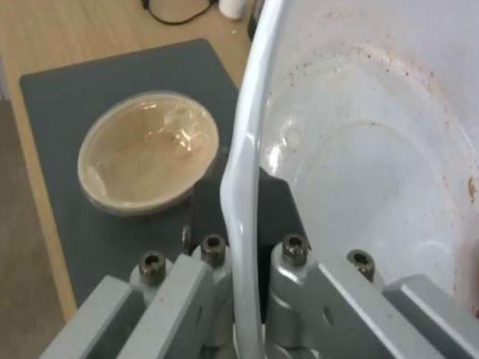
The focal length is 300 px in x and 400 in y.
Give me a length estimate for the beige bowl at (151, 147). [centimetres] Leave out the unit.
21.5

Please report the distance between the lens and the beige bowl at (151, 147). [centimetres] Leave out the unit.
48.6

